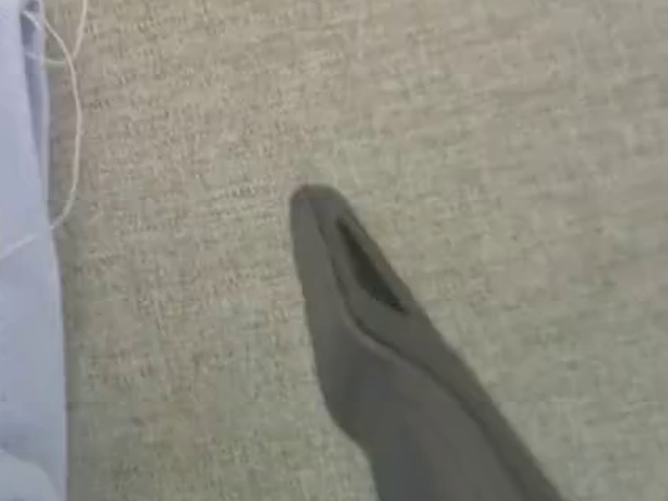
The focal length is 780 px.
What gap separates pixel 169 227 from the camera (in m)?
0.147

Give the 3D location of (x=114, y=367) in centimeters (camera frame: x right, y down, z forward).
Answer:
(-4.0, 2.2, 14.4)

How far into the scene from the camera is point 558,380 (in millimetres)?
151

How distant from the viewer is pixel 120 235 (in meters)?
0.146

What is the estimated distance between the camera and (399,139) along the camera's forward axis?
5.95 inches

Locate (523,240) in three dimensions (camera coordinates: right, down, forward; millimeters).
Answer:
(32, -2, 152)

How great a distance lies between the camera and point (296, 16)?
0.152 metres

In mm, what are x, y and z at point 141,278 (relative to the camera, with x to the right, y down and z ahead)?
(-36, 6, 146)

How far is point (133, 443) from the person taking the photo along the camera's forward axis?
143 millimetres

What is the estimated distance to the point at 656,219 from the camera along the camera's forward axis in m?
0.154

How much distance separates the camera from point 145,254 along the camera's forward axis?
0.480 ft

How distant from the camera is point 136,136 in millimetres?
148
